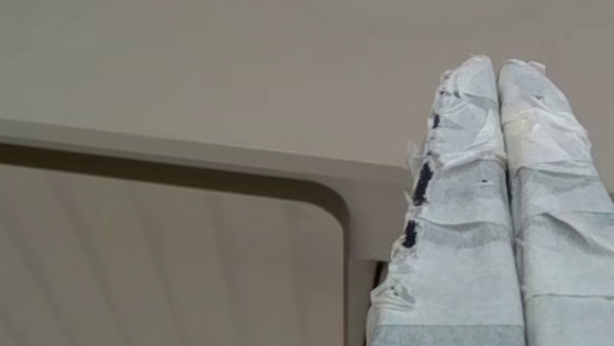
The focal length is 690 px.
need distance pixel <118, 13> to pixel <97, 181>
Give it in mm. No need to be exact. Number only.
105
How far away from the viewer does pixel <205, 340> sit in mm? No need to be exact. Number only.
482
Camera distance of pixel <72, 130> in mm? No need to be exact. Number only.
350
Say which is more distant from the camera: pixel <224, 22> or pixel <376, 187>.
pixel <224, 22>
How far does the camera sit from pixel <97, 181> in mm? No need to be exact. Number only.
372
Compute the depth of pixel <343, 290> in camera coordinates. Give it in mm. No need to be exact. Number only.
404
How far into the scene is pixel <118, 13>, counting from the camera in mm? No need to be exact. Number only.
414
